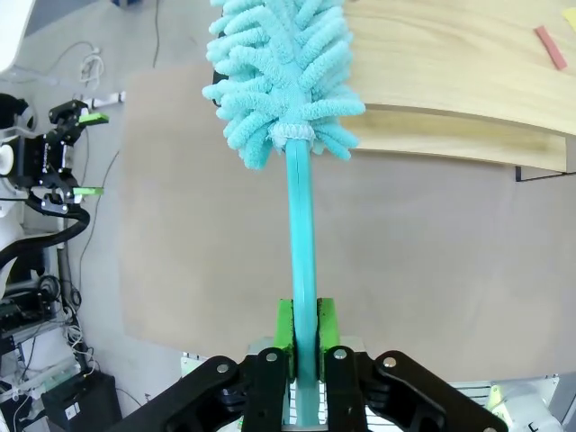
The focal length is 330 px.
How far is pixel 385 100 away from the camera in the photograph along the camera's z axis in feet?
0.65

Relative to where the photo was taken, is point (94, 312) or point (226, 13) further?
point (94, 312)

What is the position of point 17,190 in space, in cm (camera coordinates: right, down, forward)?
(-37.6, -4.7, 34.0)

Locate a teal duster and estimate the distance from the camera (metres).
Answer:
(283,72), 0.116 metres

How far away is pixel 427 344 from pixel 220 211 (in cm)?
46.0

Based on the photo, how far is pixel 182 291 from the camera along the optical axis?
0.62 m

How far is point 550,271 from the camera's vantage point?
473 mm

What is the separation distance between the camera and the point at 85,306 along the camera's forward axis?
175.8cm

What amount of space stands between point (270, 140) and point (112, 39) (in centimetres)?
215.7

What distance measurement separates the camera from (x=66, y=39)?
1689 mm

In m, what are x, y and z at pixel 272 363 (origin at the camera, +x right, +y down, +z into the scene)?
(-0.005, 0.045, 0.099)

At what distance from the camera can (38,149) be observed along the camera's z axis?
340mm

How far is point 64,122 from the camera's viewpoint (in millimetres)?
354

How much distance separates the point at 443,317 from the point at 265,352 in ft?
1.73

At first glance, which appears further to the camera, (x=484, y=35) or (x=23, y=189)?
(x=23, y=189)

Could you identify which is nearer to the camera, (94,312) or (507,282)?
(507,282)

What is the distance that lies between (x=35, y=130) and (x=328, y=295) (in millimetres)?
2405

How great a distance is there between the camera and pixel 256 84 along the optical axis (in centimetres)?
11.9
